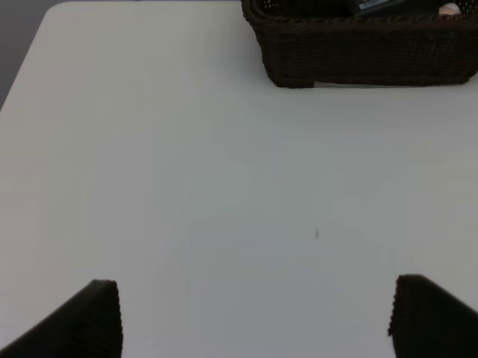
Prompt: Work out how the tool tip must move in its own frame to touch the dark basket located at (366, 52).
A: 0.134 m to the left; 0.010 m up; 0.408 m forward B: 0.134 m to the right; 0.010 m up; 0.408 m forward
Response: B

